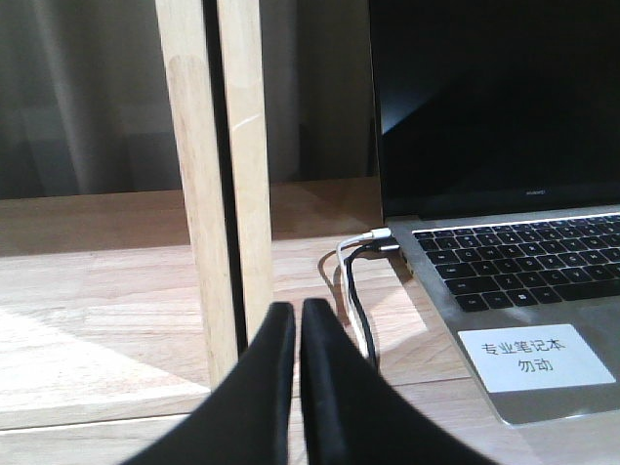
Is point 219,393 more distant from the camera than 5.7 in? No
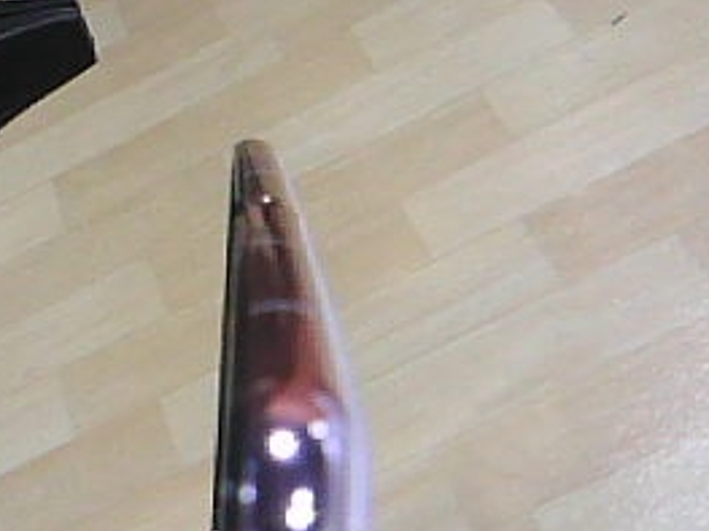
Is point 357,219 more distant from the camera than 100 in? No
